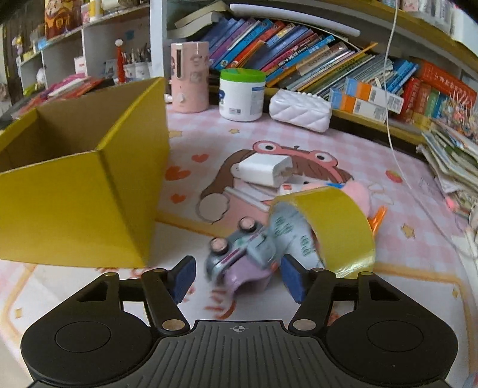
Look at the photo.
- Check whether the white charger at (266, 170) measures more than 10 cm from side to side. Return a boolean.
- false
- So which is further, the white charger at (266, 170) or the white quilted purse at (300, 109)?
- That's the white quilted purse.
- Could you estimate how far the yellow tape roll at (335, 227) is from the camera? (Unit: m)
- The yellow tape roll at (335, 227) sits about 0.129 m away.
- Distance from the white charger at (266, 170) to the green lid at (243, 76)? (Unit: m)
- It's about 0.235 m.
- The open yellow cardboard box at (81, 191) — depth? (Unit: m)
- Estimated at 0.114 m.
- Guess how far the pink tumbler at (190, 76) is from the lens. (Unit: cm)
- It's roughly 39.8 cm from the lens.
